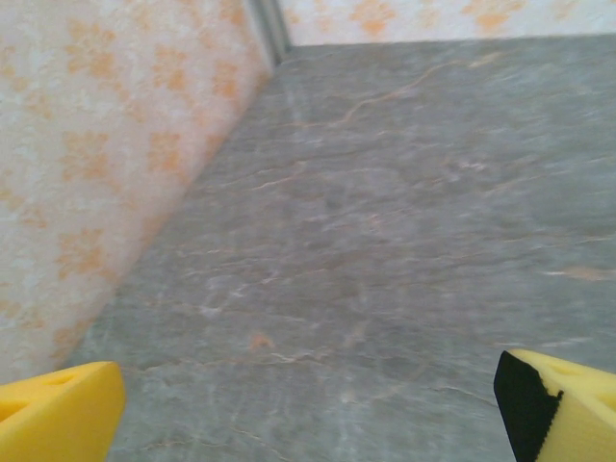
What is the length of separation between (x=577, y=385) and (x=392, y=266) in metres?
0.232

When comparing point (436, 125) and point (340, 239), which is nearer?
point (340, 239)

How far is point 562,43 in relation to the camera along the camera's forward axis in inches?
16.25

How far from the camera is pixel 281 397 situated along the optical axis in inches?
10.52

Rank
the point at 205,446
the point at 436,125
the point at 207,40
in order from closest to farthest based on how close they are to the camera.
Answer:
the point at 205,446, the point at 436,125, the point at 207,40

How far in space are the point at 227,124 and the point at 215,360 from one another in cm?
34.0

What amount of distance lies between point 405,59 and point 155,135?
32.0 cm

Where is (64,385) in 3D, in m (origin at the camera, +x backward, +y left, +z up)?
(-0.080, 0.051, -0.033)

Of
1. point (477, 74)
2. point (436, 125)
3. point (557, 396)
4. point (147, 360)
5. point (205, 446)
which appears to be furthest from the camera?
point (477, 74)

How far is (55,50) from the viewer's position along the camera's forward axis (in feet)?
1.039

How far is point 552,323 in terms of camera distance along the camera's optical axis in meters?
0.248

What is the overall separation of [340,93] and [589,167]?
0.275 meters

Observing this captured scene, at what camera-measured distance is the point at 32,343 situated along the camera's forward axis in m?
0.343

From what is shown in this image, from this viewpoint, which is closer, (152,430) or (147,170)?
(152,430)

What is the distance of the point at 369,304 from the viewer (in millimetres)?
291

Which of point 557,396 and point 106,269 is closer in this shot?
point 557,396

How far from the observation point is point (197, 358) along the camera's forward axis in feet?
0.996

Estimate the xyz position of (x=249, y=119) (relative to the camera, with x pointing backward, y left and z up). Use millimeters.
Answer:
(-487, 69, 144)

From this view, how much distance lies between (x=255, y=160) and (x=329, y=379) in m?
0.262

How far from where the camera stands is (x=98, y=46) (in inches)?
13.71

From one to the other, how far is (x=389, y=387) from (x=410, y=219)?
0.142 m

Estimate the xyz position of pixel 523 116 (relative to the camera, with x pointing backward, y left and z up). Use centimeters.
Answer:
(-36.4, -21.3, 11.1)

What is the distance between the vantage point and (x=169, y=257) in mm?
379
